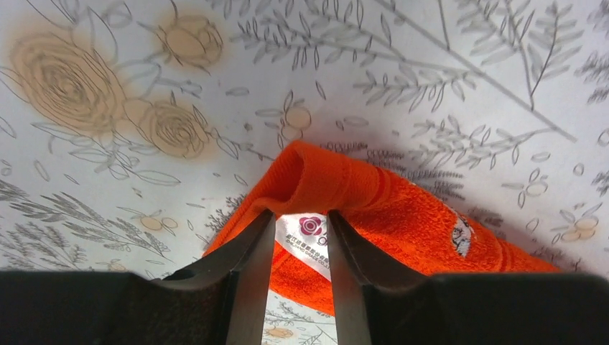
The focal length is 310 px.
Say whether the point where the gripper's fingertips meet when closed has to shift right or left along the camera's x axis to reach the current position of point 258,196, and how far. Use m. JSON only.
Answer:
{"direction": "left", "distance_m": 0.018}

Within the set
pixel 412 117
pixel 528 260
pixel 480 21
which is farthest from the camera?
pixel 528 260

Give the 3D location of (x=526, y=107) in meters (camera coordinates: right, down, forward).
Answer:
(0.078, -0.024, 0.108)

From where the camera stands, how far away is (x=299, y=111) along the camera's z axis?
0.12 m

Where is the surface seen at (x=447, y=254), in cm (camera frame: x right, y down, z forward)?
(6.3, 3.5, 13.6)

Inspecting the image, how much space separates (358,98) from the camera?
0.11 metres

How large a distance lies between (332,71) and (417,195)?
6.3 cm

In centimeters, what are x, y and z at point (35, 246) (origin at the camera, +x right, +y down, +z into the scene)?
(-17.0, 4.5, 19.3)

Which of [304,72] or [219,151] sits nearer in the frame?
[304,72]

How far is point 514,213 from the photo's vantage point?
14.2cm

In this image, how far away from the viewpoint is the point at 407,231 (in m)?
0.14

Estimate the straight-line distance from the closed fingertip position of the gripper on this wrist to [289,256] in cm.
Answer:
3.0

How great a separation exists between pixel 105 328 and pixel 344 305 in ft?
0.22

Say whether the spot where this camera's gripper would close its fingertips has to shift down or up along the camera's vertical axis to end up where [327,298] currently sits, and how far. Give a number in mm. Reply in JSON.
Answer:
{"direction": "down", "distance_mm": 52}

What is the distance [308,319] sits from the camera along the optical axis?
0.23 meters

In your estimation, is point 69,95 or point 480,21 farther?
point 69,95

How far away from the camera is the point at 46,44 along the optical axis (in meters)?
0.11

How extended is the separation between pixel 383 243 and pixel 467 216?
0.138 ft

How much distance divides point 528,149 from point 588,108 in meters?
0.02

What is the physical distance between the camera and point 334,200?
12.6 centimetres

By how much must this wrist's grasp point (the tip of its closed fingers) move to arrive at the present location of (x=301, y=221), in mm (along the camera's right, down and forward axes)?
(1, 3, 2)

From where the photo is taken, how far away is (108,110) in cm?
12.3

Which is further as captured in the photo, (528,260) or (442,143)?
(528,260)

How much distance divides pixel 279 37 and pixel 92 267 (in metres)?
0.20

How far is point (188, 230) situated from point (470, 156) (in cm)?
14.3

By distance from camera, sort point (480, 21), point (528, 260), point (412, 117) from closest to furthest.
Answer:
point (480, 21) → point (412, 117) → point (528, 260)

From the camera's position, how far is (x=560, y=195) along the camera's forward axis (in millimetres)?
133
